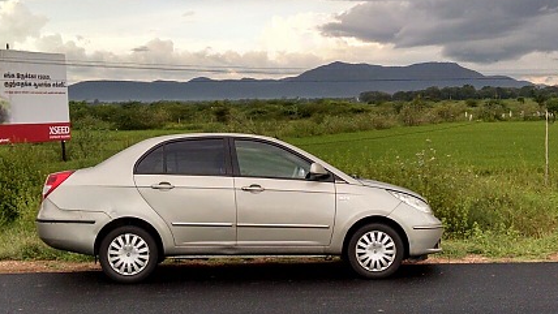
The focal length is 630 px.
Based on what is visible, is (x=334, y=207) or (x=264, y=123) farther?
(x=264, y=123)

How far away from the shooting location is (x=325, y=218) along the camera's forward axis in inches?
280

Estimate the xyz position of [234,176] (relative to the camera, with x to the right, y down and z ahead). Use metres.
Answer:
(-0.50, 0.22, 7.13)

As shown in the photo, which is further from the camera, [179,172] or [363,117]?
[363,117]

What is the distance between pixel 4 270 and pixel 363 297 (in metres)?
4.37

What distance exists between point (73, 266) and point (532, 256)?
6009 millimetres

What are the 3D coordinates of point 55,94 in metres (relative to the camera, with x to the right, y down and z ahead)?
(-8.31, -2.30, 23.81)

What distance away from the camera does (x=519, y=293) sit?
21.1 feet

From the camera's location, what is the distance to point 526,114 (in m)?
51.1

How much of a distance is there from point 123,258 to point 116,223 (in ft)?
1.29

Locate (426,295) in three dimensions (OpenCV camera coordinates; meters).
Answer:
(1.52, 1.42, 6.39)

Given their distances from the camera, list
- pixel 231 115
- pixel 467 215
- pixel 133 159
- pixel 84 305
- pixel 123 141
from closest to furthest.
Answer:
pixel 84 305, pixel 133 159, pixel 467 215, pixel 123 141, pixel 231 115

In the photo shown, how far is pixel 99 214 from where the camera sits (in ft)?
22.7

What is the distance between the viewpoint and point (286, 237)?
23.3ft

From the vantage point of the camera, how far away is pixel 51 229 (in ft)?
23.2

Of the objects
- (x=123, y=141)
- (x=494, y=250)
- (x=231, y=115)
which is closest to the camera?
(x=494, y=250)

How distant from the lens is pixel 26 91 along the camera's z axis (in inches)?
896

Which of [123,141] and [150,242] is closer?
[150,242]

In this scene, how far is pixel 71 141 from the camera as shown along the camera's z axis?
27.2 m

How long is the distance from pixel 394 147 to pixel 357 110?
21.0 metres

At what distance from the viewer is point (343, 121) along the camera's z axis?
42367 millimetres

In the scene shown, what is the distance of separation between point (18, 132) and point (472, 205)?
16.8m

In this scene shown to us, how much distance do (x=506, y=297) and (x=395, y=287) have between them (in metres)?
1.13
